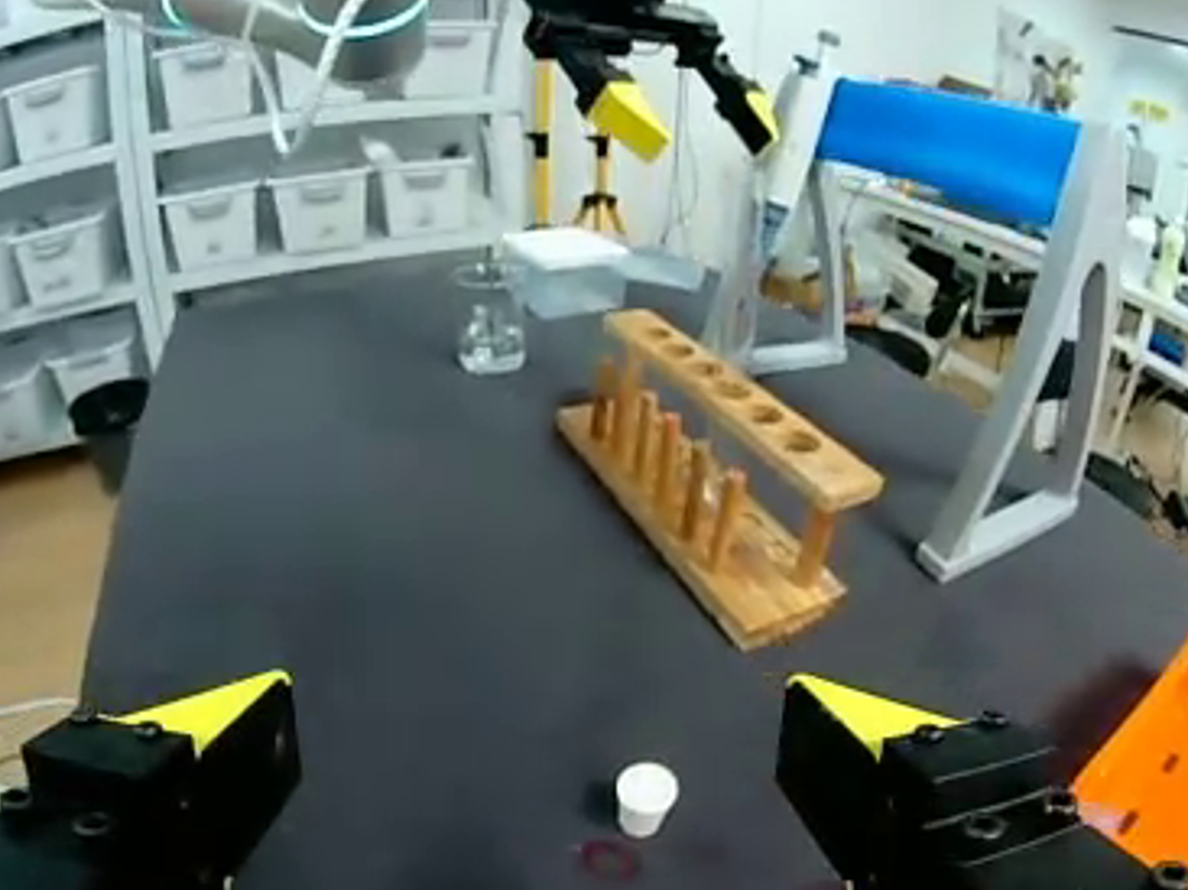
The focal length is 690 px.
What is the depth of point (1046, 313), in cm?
28.5
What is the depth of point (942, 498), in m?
0.419
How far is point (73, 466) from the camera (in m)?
1.835
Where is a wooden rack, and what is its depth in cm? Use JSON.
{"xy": [757, 576], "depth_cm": 34.0}
